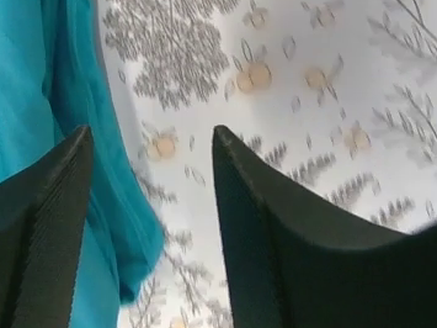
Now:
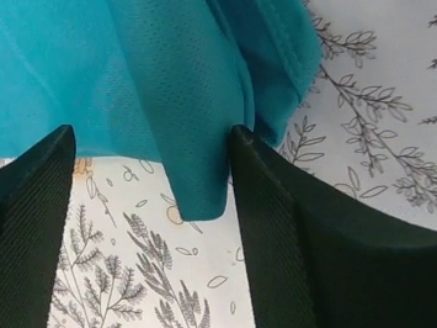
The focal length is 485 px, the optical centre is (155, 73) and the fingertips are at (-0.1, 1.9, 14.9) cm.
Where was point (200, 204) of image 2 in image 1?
out of view
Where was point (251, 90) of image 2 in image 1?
[116, 267]
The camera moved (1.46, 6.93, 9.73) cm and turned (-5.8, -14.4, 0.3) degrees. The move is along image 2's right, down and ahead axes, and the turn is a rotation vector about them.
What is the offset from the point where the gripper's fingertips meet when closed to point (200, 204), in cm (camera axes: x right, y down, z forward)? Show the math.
Match in image 1: out of view, so can't triangulate
Estimated depth ≈ 15.1 cm
Right of the camera = (x − centre x) × depth ÷ focal length = (200 − 155) × 15.1 ÷ 485 = 1.4 cm
Down from the camera = (y − centre y) × depth ÷ focal length = (204 − 73) × 15.1 ÷ 485 = 4.1 cm
From the fingertips = (right, down, depth) − fingertips = (1.4, 4.1, 15.1) − (-0.1, 1.9, 14.9) = (1.5, 2.2, 0.2) cm
Would the fingertips close on that exact spot? maybe
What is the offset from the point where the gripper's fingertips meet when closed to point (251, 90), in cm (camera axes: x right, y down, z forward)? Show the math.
Match in image 1: (116, 267)
Lens distortion: small
With the camera's turn undone = (116, 267) rotated by (5.8, 14.4, -0.3) degrees = (239, 214)
Disparity in y = 214 − 90 = 124 px
Pixels from centre = 214 − 73 = 141 px
Depth = (focal length × move down − pixels from centre × move ahead) ÷ disparity = (485 × 6.93 − 141 × 9.73) ÷ 124 = (3361.05 − 1371.93) ÷ 124 = 1989.12 ÷ 124 = 16.0 cm
Right of the camera = (x − centre x) × depth ÷ focal length = (251 − 155) × 16.0 ÷ 485 = 3.2 cm
Down from the camera = (y − centre y) × depth ÷ focal length = (90 − 73) × 16.0 ÷ 485 = 0.6 cm
From the fingertips = (right, down, depth) − fingertips = (3.2, 0.6, 16.0) − (-0.1, 1.9, 14.9) = (3.3, -1.3, 1.1) cm
Would the fingertips close on that exact spot? no
